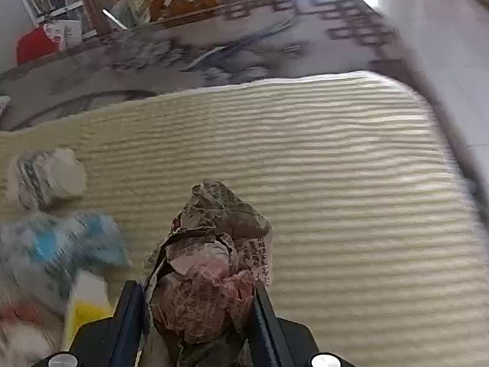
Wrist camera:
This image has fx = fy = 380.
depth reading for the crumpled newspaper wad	115 millimeters
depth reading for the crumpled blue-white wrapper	271 millimeters
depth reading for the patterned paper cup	354 millimeters
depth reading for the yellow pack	230 millimeters
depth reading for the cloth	290 millimeters
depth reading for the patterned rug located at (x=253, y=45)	498 millimeters
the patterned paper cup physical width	63 millimeters
